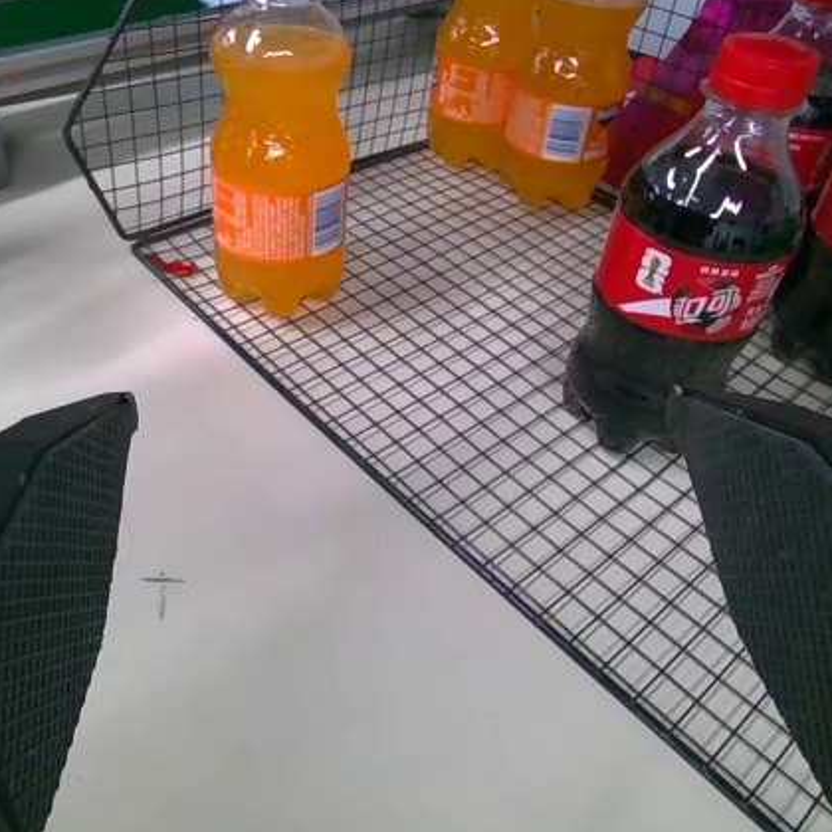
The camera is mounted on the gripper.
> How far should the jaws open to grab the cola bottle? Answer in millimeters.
approximately 59 mm
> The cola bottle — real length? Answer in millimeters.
approximately 152 mm
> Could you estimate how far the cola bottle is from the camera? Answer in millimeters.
approximately 262 mm
